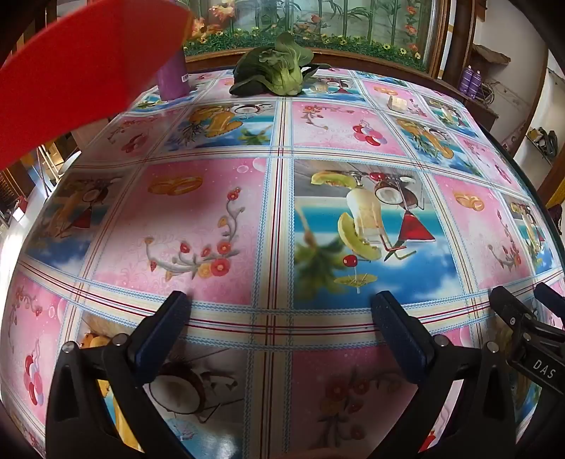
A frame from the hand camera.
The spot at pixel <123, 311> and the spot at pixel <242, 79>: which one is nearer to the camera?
spot at pixel <123, 311>
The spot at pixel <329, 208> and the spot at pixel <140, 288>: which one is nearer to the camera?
spot at pixel <140, 288>
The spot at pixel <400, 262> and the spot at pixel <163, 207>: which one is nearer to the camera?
spot at pixel <400, 262>
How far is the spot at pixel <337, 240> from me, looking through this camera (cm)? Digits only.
13.4
